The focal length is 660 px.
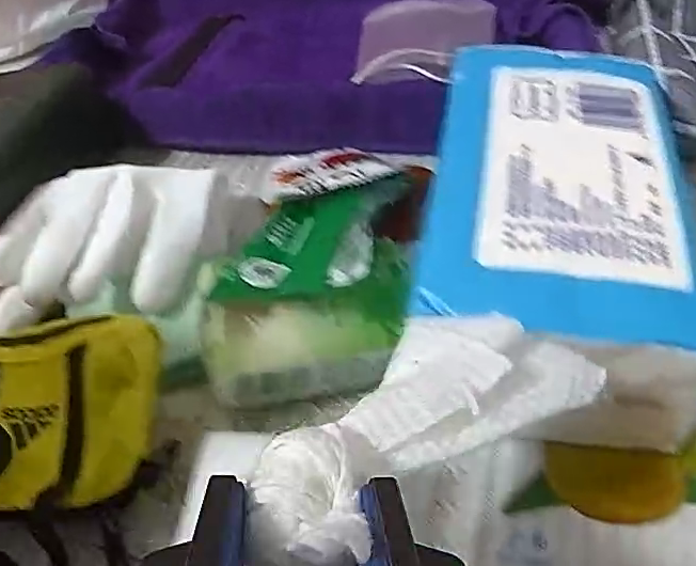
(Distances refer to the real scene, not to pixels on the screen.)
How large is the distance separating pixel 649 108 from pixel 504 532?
16.4cm

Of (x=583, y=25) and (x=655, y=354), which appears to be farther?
(x=583, y=25)

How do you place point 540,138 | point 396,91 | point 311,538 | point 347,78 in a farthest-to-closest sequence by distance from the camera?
point 347,78 > point 396,91 > point 540,138 > point 311,538

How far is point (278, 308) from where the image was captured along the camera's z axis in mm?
214

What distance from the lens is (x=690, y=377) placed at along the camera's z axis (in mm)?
164

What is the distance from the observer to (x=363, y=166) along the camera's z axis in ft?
0.946

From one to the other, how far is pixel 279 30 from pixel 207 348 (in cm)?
30.6

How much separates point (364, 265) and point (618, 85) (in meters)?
0.128

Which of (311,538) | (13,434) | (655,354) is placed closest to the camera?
(311,538)

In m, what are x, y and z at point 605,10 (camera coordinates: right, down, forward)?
(0.173, -0.182, 0.388)

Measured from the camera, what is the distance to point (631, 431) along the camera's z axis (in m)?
0.189

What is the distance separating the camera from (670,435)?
18.5cm

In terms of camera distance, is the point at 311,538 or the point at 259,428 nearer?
the point at 311,538

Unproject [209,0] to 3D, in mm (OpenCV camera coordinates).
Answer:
(-106, -226, 482)

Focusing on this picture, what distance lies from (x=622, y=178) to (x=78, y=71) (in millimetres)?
273

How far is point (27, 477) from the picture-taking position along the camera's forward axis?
188 millimetres

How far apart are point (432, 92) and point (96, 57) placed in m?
0.251

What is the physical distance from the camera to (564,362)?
15.3 centimetres

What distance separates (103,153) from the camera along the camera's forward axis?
34.4cm

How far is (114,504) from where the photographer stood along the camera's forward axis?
7.95 inches

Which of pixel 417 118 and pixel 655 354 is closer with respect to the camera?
pixel 655 354

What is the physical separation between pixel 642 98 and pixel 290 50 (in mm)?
250

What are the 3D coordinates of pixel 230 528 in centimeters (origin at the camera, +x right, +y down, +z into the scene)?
(-1.8, 3.9, 9.8)
